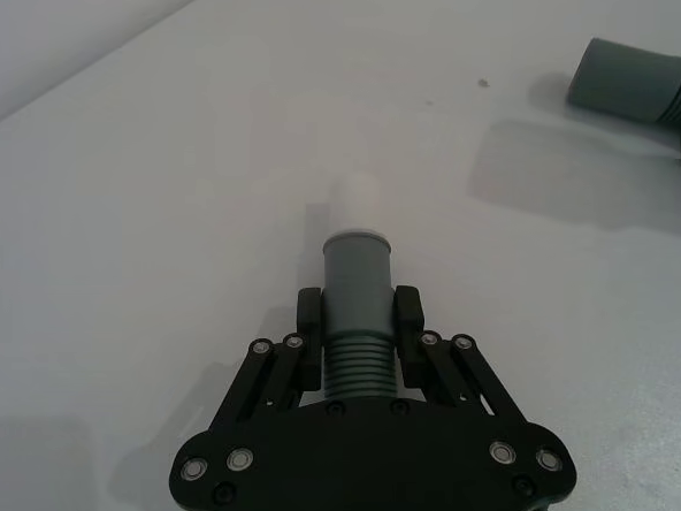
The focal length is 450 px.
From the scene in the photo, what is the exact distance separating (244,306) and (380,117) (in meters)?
0.116

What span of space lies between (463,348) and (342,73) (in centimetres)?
17.5

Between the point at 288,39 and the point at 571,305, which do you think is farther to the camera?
the point at 288,39

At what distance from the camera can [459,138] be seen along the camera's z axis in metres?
0.219

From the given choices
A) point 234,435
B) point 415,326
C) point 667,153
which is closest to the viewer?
point 234,435

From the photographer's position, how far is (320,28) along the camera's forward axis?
27.4cm

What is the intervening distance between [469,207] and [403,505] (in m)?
0.140

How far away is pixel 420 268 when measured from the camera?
0.613 feet

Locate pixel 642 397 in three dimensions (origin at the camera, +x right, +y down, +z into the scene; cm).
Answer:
(10.6, 5.0, 15.8)

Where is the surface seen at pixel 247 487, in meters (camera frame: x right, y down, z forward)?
(-0.018, 0.046, 0.090)

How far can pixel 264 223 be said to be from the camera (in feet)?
0.703

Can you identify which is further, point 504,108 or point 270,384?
point 504,108

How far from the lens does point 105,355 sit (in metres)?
0.187

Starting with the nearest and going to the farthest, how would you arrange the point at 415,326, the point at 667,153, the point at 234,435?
the point at 234,435, the point at 415,326, the point at 667,153

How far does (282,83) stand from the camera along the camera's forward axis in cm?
25.6

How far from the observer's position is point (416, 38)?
254 millimetres

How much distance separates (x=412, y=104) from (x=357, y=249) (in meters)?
0.108

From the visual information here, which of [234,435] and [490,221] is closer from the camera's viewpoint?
[234,435]

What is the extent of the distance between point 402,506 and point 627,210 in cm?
17.4

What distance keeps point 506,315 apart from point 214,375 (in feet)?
0.384

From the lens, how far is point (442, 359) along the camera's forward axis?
0.137 m

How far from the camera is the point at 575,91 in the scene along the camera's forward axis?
0.720 ft

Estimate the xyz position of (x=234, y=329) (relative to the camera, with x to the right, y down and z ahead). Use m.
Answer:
(-0.045, 0.031, 0.190)
